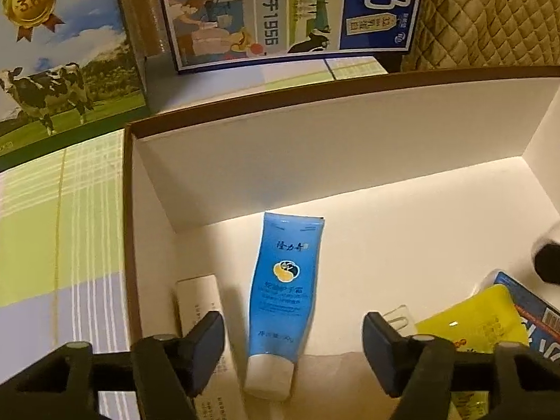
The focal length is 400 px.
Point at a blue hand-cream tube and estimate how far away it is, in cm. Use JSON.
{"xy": [285, 267], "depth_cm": 27.8}
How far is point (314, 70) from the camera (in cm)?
41.6
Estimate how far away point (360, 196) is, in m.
0.32
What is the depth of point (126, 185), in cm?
18.9
